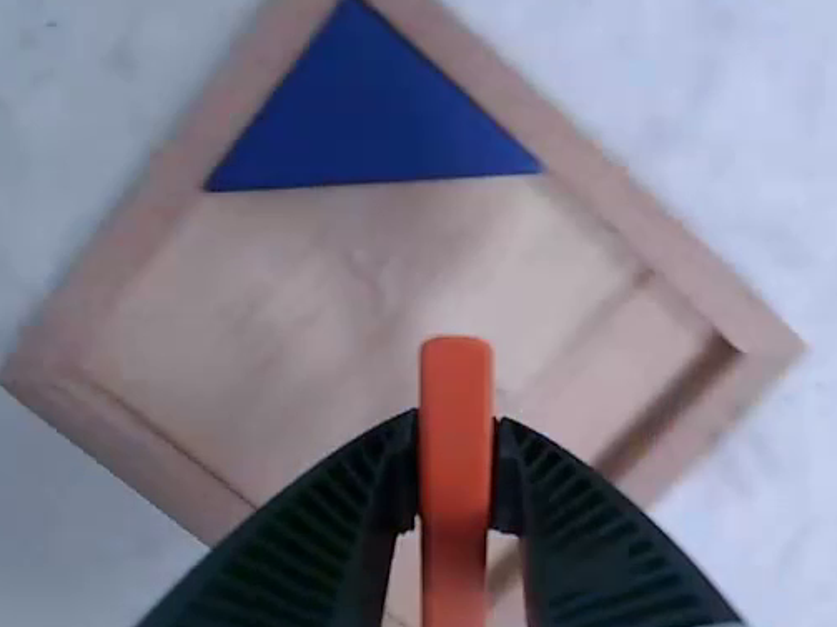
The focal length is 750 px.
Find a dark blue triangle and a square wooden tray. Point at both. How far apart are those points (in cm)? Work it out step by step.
Dark blue triangle: at (371, 105), depth ~ 14.8 cm
Square wooden tray: at (135, 243), depth ~ 15.5 cm
Gap across the image ~ 5.6 cm
Depth gap = 15.5 - 14.8 = 0.7 cm
Distance = sqrt(gap across the image**2 + depth gap**2) = sqrt(5.6**2 + 0.7**2) = 5.6 cm
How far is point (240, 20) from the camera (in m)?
0.146
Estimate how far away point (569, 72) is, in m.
0.149
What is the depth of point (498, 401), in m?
0.165
